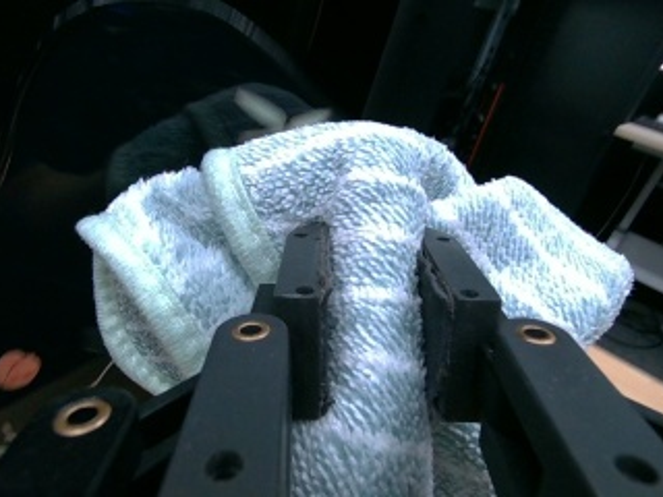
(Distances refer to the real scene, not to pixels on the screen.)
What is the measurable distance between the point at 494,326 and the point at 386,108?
1.421m

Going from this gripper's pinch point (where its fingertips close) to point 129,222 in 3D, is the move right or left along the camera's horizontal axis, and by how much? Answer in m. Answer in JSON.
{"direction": "left", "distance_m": 0.054}

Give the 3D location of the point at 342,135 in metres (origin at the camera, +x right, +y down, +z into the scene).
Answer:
(0.003, -0.025, 0.099)

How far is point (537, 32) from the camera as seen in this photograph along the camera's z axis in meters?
1.569

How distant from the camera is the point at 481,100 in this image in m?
1.803

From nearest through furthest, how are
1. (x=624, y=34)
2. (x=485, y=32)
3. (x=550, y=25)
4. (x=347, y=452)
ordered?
(x=347, y=452) → (x=624, y=34) → (x=550, y=25) → (x=485, y=32)

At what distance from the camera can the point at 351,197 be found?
0.313 feet

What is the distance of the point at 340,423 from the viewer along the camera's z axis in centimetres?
7.5

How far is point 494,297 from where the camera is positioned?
72mm

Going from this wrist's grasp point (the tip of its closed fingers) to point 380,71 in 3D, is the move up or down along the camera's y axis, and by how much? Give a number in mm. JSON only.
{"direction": "up", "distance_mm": 521}

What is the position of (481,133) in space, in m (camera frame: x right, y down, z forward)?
(0.609, -0.466, 1.823)

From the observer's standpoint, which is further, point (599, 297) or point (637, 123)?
point (637, 123)

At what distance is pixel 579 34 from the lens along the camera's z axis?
4.714 ft

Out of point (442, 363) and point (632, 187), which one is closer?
point (442, 363)

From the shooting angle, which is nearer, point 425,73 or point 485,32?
point 425,73

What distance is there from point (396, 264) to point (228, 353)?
1.54 inches

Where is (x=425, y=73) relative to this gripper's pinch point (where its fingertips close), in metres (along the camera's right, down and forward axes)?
(0.295, -0.569, 1.332)

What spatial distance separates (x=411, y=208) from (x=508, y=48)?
6.148 feet

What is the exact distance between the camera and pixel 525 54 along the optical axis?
162.1 cm

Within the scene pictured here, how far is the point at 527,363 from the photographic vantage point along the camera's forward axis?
62mm

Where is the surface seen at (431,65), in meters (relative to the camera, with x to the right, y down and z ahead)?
(0.323, -0.590, 1.444)

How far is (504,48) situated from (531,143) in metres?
0.402

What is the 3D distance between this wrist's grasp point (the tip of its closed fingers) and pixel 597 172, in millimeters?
1551

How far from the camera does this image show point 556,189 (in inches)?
59.50

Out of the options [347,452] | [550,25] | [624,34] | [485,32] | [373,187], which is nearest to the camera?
[347,452]

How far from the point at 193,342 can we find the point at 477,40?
1.898 m

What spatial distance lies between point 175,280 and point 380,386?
4.8 centimetres
